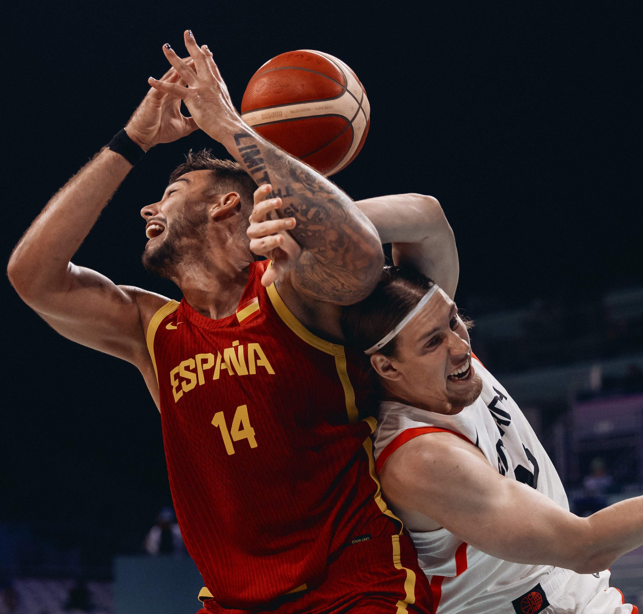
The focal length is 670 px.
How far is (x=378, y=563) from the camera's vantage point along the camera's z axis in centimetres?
196

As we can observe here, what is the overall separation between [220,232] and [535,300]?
647 inches

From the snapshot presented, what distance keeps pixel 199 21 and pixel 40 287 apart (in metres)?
6.02

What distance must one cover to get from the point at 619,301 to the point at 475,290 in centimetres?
353

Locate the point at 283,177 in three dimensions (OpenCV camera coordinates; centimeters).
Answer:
(-10, -33, 172)

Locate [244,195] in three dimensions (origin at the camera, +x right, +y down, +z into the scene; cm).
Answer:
(-27, -39, 232)

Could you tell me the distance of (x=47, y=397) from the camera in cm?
1299

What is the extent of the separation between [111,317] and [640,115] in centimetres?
1204

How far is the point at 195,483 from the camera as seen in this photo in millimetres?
2139

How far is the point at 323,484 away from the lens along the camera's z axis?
1969 mm

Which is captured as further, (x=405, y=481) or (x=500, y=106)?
(x=500, y=106)

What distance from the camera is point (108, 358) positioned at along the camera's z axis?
1262 cm

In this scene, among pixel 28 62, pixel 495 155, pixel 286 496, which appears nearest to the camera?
pixel 286 496

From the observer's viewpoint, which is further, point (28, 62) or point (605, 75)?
point (605, 75)

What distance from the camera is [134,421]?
44.7 feet

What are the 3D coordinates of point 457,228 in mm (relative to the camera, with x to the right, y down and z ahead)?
(2672, -1549, 13219)

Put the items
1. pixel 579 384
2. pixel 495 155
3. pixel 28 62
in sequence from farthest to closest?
pixel 579 384
pixel 495 155
pixel 28 62

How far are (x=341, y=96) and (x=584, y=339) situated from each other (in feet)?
50.3

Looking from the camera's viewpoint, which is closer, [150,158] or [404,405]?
[404,405]

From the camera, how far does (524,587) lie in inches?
88.4

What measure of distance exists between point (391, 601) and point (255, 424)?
0.63 meters

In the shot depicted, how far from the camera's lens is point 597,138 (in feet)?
40.7

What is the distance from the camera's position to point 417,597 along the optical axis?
1.95 meters
